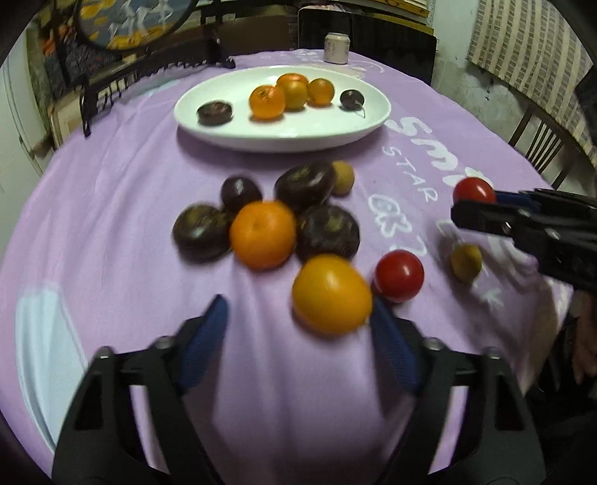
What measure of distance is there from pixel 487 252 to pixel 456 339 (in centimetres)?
8.8

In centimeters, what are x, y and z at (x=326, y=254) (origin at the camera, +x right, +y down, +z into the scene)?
(1.5, 1.0, 12.3)

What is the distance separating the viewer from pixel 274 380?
0.313 feet

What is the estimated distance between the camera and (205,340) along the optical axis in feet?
0.272

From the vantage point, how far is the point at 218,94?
10.43 inches

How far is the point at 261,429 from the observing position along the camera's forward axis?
7.9 cm

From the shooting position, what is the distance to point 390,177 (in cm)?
19.0

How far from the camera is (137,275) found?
0.403ft

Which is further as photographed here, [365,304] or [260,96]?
[260,96]

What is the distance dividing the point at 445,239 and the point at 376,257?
65 millimetres

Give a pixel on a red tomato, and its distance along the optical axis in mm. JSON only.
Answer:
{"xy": [399, 275], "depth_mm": 106}

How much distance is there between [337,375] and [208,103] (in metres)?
0.274

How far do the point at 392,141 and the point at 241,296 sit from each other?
224 millimetres

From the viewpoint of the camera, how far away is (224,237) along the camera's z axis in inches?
4.98

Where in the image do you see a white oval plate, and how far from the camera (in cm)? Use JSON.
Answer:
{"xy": [283, 135], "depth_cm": 15.7}

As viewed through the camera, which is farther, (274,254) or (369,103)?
(369,103)

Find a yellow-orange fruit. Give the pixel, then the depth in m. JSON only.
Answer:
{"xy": [331, 294], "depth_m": 0.096}

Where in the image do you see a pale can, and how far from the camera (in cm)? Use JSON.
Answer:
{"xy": [336, 46], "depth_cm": 42.5}

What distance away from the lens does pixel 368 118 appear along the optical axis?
0.232 metres

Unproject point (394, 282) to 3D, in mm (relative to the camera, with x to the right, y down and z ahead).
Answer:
(49, 23, 107)

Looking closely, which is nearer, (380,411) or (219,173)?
(380,411)
